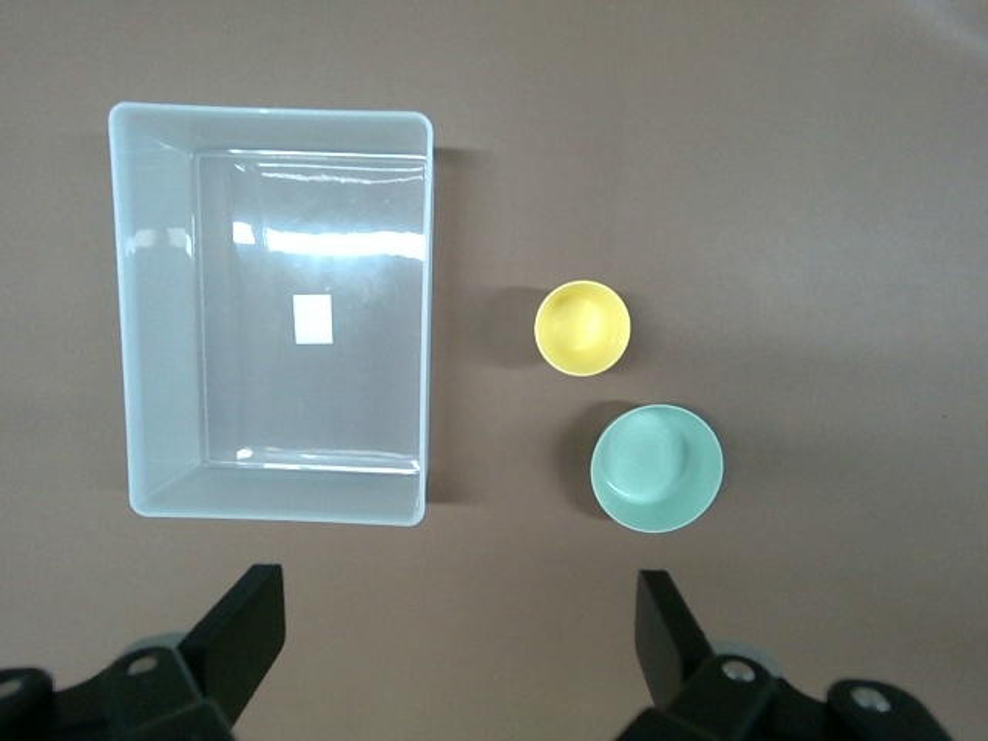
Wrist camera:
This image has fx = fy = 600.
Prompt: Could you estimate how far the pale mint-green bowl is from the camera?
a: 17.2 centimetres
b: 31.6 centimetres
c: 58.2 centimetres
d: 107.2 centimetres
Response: c

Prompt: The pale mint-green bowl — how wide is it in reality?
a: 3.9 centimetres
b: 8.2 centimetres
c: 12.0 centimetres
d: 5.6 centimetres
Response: c

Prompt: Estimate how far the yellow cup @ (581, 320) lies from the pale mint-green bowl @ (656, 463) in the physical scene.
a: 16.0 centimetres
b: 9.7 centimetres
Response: a

